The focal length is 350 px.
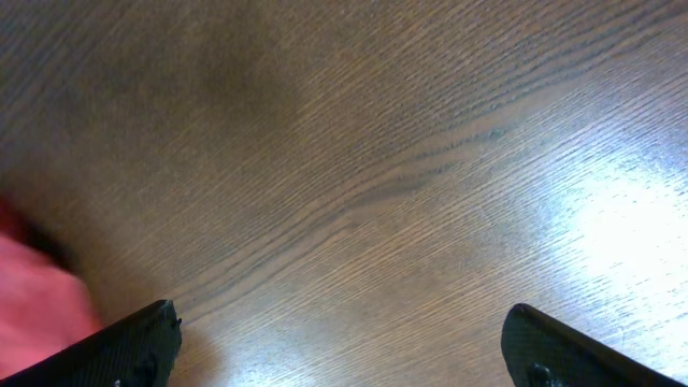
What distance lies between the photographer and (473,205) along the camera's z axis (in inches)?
7.69

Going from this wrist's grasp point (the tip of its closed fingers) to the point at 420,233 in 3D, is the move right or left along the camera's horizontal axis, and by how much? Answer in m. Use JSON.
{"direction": "right", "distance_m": 0.047}

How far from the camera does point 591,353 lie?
0.214 ft

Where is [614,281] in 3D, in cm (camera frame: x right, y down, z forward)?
(15.7, 5.1, 19.8)

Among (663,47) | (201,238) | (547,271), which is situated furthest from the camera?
(201,238)

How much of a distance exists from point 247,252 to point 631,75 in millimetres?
228

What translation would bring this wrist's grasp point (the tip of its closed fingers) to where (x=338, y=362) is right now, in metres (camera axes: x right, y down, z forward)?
(-0.002, 0.083, 0.146)

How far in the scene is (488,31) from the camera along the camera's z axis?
0.554 feet

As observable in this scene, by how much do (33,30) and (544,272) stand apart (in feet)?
1.069

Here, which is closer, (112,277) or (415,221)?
(415,221)

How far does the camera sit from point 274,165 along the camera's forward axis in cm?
20.4

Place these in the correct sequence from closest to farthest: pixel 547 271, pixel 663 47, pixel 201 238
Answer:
pixel 663 47
pixel 547 271
pixel 201 238

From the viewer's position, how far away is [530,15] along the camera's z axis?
165mm

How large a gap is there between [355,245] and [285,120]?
84 mm

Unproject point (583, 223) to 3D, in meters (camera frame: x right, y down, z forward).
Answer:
(0.133, 0.017, 0.190)

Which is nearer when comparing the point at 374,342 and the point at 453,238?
the point at 453,238

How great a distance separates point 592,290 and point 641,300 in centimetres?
2.7

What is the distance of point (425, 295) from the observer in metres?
0.216

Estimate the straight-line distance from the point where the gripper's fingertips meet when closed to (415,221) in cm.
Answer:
11.8

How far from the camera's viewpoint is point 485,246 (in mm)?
202

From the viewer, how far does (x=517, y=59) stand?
17.1cm

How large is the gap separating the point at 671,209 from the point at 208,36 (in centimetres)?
26.3

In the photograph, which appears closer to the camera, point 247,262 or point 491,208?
point 491,208

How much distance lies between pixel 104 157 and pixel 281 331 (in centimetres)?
16.0

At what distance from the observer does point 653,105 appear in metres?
0.169

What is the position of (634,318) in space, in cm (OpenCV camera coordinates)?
(17.3, 7.4, 20.3)

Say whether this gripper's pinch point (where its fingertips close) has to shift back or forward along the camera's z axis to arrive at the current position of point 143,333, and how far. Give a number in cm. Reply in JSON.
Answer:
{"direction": "back", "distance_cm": 1.7}
